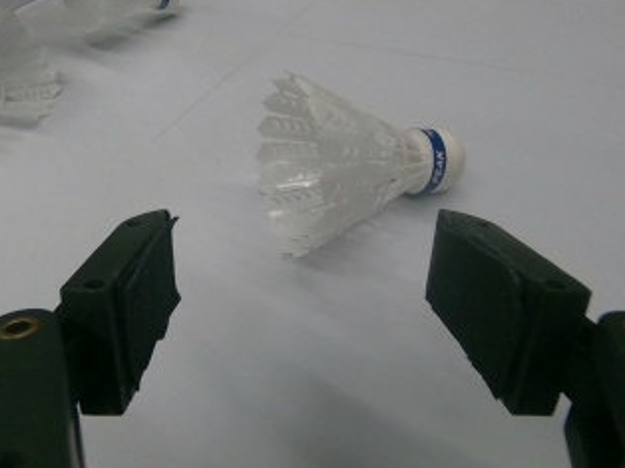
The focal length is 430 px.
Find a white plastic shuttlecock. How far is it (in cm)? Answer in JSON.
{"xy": [341, 160], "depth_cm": 13.4}
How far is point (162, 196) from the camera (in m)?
0.195
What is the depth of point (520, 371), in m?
0.075
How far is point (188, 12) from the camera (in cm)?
33.4
